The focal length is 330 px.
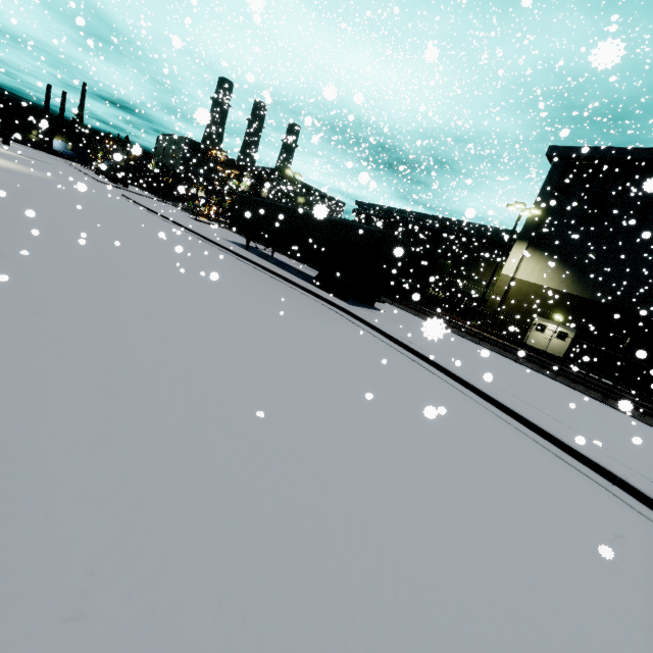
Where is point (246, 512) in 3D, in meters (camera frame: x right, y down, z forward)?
(-0.74, 1.72, 3.01)

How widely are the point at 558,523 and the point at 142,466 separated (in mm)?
5344

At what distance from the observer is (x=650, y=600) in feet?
12.1

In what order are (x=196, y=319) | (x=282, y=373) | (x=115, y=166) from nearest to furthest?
(x=282, y=373) < (x=196, y=319) < (x=115, y=166)

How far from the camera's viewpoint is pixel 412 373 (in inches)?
356

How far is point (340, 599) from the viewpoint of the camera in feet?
8.37

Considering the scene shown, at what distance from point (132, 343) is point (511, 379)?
38.1 feet

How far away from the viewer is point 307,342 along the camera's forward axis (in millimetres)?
8578

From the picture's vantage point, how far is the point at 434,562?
3189 mm

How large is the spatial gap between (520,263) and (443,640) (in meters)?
31.8

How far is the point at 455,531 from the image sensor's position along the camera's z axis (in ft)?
12.1

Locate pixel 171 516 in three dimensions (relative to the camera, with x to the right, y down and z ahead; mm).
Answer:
(-1291, 1589, 2727)

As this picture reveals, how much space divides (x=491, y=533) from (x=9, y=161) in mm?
45320

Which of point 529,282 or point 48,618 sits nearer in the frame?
point 48,618

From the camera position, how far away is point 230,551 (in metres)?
2.62

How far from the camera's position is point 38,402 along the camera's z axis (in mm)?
3441

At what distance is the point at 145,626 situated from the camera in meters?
2.00

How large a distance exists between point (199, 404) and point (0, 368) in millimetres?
2209

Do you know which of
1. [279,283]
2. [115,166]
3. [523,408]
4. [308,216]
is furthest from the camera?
[115,166]

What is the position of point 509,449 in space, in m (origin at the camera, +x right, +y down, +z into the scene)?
(3.57, 2.40, 6.37)

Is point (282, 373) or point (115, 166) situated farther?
point (115, 166)

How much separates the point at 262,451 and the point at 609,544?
16.1 ft
